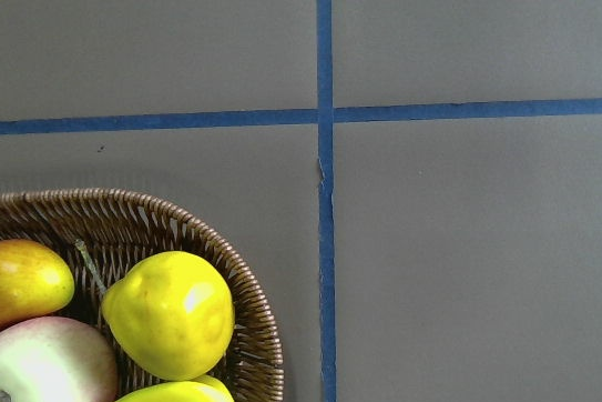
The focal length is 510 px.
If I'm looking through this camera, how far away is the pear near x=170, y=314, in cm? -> 27.6
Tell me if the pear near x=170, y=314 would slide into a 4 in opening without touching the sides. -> yes
